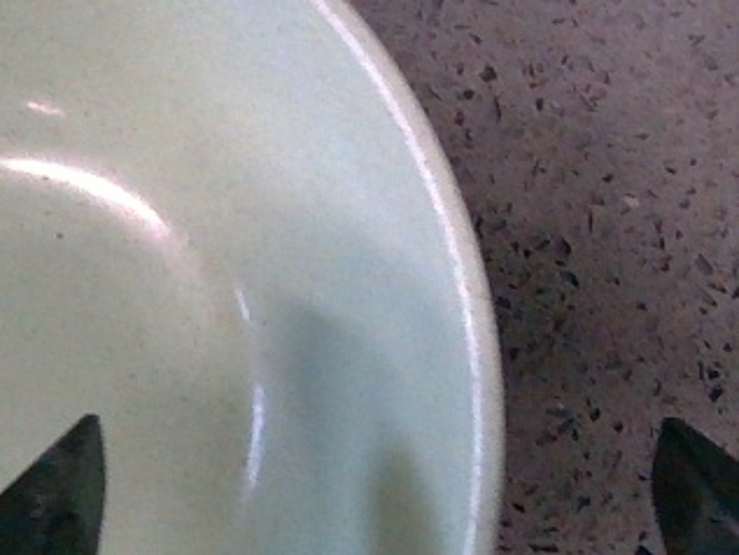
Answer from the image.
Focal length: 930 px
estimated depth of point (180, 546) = 135 mm.
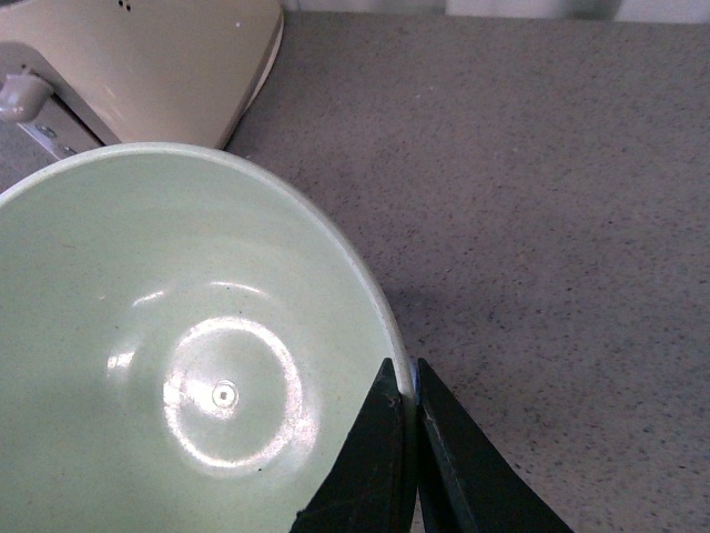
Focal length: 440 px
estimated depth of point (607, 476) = 230 mm.
